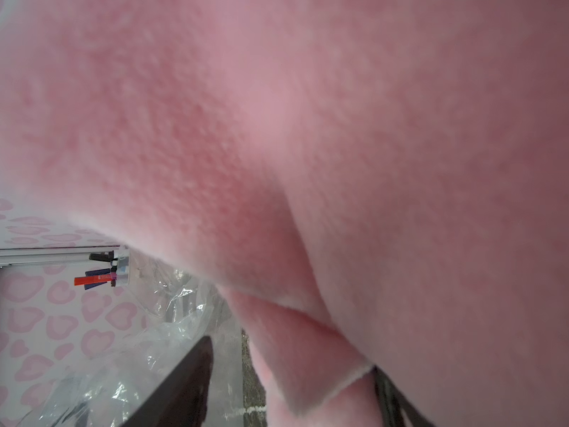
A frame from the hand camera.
Can you see whether the spot at pixel column 187, row 400 or the spot at pixel column 74, row 303 is farther from the camera? Reply in plain English.
Answer:
The spot at pixel column 74, row 303 is further away.
Tell me the distance between the camera and the spot at pixel column 198, row 395. Reply in plain English.
Answer:
Looks like 81 mm.
The spot at pixel column 23, row 301 is how far from the camera? Reply in plain English.
Answer:
I'd estimate 625 mm.
How far is the spot at pixel column 18, row 238 from where the picture was taken? Reply in plain English.
Answer:
Roughly 569 mm.
Kindly provide the distance between the spot at pixel column 187, row 400 and the spot at pixel column 18, row 238. Reply in plain English.
Answer:
Somewhere around 762 mm.
What's the straight distance from the spot at pixel column 12, row 356 over to the spot at pixel column 23, row 301? Reply in plain English.
Answer:
Looks like 115 mm.
Measure the straight-line distance from the spot at pixel column 24, row 315 to the spot at pixel column 198, row 395. Reply in plain English.
Answer:
Looks like 841 mm.
